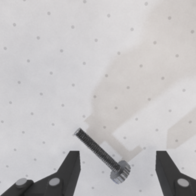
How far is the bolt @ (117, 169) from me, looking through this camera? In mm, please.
114 mm

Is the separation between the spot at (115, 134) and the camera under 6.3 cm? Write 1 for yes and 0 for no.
0

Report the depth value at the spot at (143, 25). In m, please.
0.10 m

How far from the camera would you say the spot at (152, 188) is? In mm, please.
126 mm

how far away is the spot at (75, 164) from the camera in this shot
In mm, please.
101 mm

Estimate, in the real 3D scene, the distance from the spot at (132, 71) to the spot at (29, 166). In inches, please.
4 in

